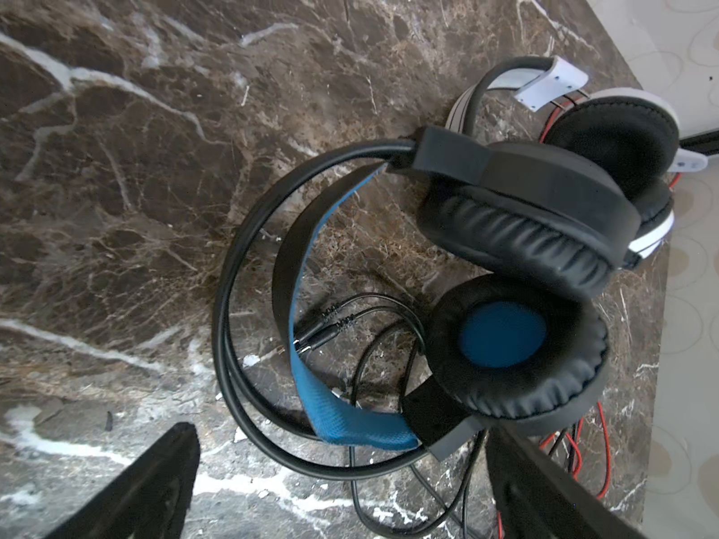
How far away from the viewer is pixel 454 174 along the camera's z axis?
14.5 cm

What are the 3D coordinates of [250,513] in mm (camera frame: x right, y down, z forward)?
(-65, 136, 176)

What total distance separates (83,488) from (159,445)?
108mm

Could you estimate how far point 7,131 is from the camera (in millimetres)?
120

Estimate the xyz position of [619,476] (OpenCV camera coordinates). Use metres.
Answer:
(0.363, 0.273, 0.451)

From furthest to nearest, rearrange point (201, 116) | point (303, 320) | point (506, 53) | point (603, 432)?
point (603, 432) → point (506, 53) → point (303, 320) → point (201, 116)

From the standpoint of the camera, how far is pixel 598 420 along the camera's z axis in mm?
414

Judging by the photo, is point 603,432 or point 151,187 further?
point 603,432

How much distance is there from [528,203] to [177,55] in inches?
7.51

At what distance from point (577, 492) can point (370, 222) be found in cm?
17.6

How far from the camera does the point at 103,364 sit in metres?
0.138

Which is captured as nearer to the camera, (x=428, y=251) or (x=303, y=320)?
(x=303, y=320)

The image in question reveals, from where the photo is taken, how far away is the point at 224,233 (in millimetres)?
167

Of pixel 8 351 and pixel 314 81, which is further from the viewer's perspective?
pixel 314 81

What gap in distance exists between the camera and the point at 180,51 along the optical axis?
0.155 metres

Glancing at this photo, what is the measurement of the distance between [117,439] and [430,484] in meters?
0.229

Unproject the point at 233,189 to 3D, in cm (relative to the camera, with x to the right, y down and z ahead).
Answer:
(-7.3, -4.3, 17.0)

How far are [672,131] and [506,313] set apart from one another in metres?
0.229

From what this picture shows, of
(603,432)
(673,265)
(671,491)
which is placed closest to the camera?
(603,432)

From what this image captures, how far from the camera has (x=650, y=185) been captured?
0.270 metres

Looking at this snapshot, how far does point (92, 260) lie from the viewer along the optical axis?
0.135 meters

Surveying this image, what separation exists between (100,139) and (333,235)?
0.430 feet

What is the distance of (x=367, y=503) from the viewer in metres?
0.222
